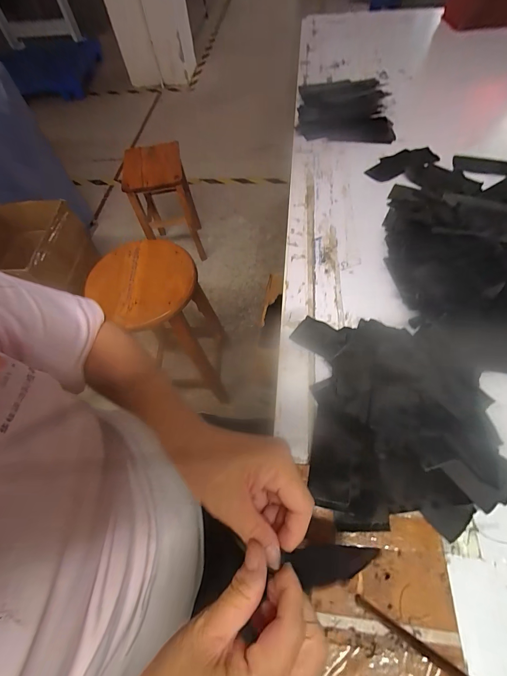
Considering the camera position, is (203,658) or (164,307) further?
(164,307)

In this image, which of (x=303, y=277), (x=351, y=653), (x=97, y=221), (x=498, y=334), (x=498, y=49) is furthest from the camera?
(x=97, y=221)

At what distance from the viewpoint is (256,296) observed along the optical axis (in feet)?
4.802

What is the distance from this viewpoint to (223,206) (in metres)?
1.916

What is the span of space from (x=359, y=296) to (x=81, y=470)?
0.438m

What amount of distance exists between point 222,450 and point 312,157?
0.731 meters

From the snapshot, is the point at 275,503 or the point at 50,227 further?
the point at 50,227

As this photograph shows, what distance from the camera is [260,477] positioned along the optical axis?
205 mm

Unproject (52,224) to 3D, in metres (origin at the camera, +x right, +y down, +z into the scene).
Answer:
(-0.778, -0.441, 1.179)

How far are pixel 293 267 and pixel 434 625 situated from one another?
483 millimetres

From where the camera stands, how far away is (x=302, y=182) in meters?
0.673

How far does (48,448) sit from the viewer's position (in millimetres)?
214

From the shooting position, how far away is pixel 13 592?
17.5 cm

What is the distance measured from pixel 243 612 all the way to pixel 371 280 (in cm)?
47.1

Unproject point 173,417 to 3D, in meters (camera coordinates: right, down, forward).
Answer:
(-0.062, 0.062, 0.236)

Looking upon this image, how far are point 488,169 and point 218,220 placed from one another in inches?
55.93

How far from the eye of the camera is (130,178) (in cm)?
124.5

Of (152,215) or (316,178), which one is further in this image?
(152,215)

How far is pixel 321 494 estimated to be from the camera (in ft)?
1.125

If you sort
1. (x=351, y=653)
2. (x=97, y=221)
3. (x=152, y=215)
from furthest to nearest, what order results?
(x=97, y=221)
(x=152, y=215)
(x=351, y=653)

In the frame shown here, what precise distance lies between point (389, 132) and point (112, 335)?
2.609 ft

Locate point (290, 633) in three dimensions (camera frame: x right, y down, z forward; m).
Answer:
(0.021, 0.162, 0.167)

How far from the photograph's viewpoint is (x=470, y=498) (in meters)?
0.334
